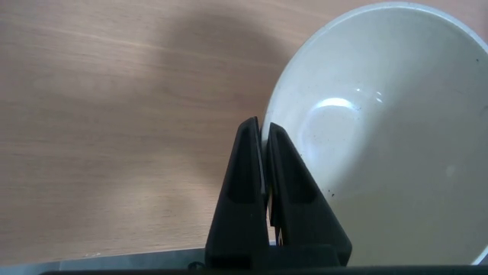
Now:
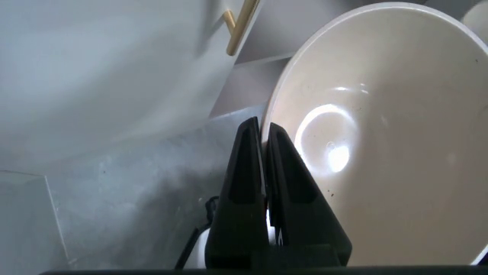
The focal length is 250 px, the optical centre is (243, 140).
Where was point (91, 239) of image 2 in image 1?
out of view
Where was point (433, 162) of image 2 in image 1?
out of view
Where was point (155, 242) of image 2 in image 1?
out of view
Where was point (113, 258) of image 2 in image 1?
out of view
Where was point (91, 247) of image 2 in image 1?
out of view
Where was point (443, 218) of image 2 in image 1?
out of view
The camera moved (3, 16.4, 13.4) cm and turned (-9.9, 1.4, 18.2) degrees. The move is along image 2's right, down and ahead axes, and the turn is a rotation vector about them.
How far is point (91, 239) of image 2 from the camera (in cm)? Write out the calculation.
Match in image 1: out of view, so can't triangulate
Estimated depth: about 63.9 cm
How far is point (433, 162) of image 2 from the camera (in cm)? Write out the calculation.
Match in image 1: out of view, so can't triangulate
Estimated depth: about 18.0 cm
